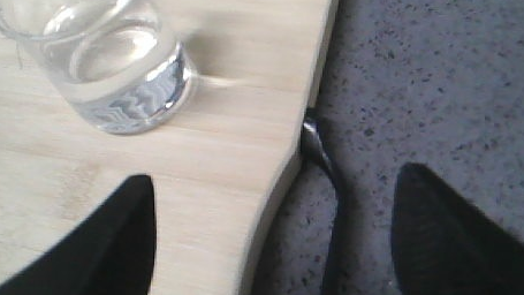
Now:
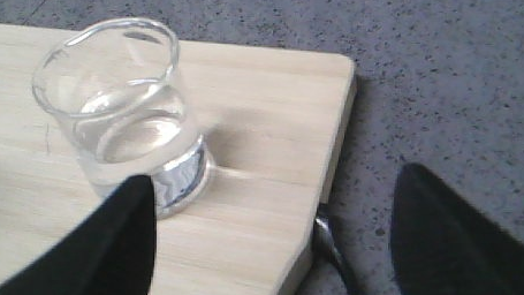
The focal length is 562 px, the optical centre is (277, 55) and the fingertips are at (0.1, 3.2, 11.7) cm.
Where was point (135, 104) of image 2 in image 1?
[104, 20]
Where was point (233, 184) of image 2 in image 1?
[216, 93]
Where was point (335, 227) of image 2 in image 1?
[324, 130]
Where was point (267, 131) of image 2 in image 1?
[250, 35]
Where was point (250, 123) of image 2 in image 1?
[231, 27]
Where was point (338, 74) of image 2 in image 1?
out of view
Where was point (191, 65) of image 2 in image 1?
out of view
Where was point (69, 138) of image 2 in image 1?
[37, 60]
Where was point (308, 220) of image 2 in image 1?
[295, 127]
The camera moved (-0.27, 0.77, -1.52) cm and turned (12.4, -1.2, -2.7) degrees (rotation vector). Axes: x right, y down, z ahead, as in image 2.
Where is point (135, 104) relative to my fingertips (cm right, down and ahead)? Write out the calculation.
Same point in image 1: (104, 20)
Lens distortion: small
Without the rotation = (104, 20) rotated by (-12.4, 1.2, 2.7) degrees = (114, 134)
Shift in y = 134 - 104 = 30 px
Pixels from centre = 134 - 55 = 79 px
Depth = (focal length * move down - pixels from centre * move ahead) / shift = (562 * 0.77 - 79 * (-1.52)) / 30 = (432.74 - (-120.08)) / 30 = 552.82 / 30 = 18.4 cm
Right of the camera = (x - centre x) * depth / focal length = (135 - 277) * 18.4 / 562 = -4.6 cm
Down from the camera = (y - centre y) * depth / focal length = (104 - 55) * 18.4 / 562 = 1.6 cm
Offset = (right, down, depth) - fingertips = (-4.6, 1.6, 18.4) - (0.1, 3.2, 11.7) = (-4.7, -1.6, 6.7) cm
If I closed now, would that point be between the fingertips? no
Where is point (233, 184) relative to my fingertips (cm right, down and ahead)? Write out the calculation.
Same point in image 1: (216, 93)
Lens distortion: small
Without the rotation = (216, 93) rotated by (-12.4, 1.2, 2.7) degrees = (221, 216)
Shift in y = 216 - 184 = 32 px
Pixels from centre = 216 - 55 = 161 px
Depth = (focal length * move down - pixels from centre * move ahead) / shift = (562 * 0.77 - 161 * (-1.52)) / 32 = (432.74 - (-244.72)) / 32 = 677.46 / 32 = 21.2 cm
Right of the camera = (x - centre x) * depth / focal length = (233 - 277) * 21.2 / 562 = -1.7 cm
Down from the camera = (y - centre y) * depth / focal length = (184 - 55) * 21.2 / 562 = 4.9 cm
Offset = (right, down, depth) - fingertips = (-1.7, 4.9, 21.2) - (0.1, 3.2, 11.7) = (-1.8, 1.7, 9.5) cm
If I closed now, would that point be between the fingertips? no
